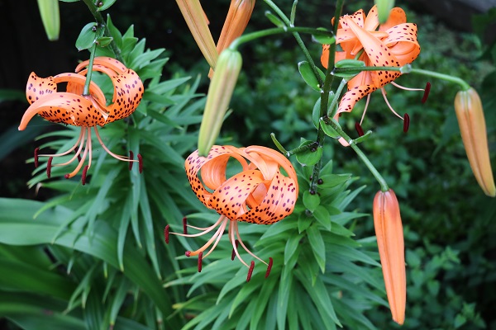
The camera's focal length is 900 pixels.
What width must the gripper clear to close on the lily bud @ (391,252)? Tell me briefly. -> Around 1.6 cm, I'd say.
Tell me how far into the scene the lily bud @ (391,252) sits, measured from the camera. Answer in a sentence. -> The camera is 58.9 cm from the lily bud @ (391,252).
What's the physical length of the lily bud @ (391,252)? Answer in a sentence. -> I'd say 8.6 cm.
